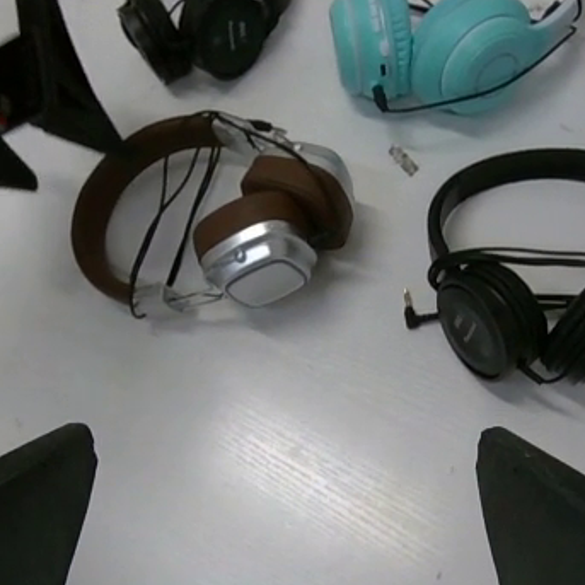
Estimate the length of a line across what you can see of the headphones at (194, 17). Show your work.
Real span ≈ 12.7 cm
Opposite edges: (120, 17), (278, 17)
Apparent span = 278 - 120 = 158 px
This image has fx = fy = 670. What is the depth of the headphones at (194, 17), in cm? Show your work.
Depth = focal length * real span / apparent span = 670 * 12.7 / 158 = 53.9 cm
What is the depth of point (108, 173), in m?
0.51
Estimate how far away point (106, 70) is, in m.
0.60
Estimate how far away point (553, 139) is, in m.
0.47
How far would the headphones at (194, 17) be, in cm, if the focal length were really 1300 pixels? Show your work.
Depth = focal length * real span / apparent span = 1300 * 12.7 / 158 = 104.5 cm
